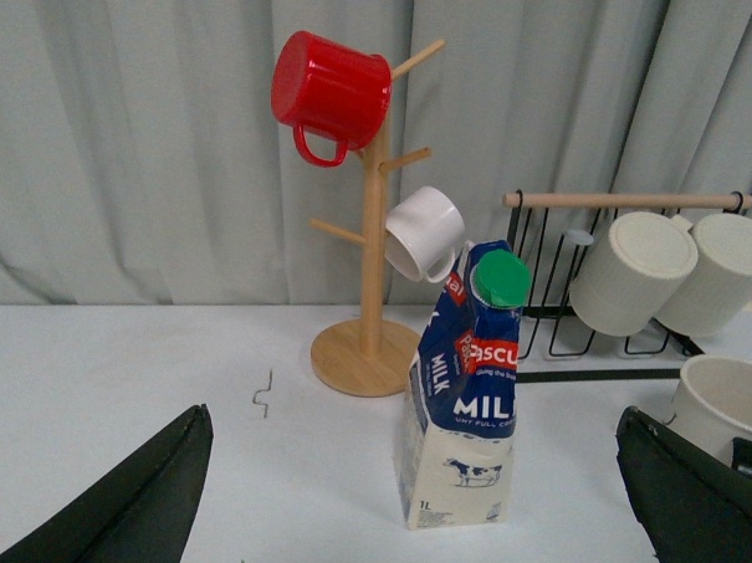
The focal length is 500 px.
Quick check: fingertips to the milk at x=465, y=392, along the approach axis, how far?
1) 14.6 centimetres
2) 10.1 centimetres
1) 14.6 centimetres
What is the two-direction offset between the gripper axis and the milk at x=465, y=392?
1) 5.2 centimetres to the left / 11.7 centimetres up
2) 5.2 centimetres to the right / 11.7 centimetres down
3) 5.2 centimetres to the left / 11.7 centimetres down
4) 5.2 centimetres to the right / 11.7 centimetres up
2) 5.2 centimetres to the right / 11.7 centimetres down
